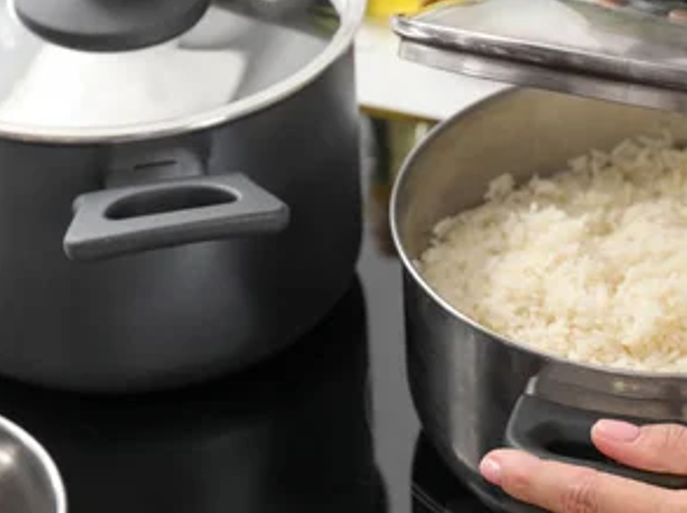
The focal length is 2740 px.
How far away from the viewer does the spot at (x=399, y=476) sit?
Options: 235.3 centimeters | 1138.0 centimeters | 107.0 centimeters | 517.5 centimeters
107.0 centimeters
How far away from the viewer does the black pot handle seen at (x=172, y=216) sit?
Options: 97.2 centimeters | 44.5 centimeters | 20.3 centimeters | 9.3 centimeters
97.2 centimeters
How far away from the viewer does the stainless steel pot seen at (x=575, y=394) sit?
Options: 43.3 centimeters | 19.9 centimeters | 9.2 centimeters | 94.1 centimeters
94.1 centimeters
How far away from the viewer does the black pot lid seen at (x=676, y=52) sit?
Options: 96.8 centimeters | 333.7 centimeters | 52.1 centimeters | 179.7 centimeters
96.8 centimeters
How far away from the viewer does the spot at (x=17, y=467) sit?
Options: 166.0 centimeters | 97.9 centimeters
97.9 centimeters
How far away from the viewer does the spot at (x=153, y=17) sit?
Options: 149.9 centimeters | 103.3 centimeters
103.3 centimeters
